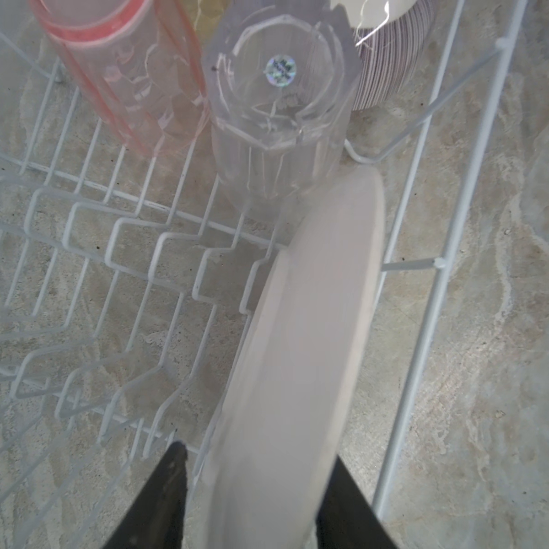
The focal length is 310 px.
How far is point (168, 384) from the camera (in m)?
0.24
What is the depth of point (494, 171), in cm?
22.5
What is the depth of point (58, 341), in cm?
25.4
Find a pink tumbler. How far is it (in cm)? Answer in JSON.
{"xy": [128, 46], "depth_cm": 14.8}
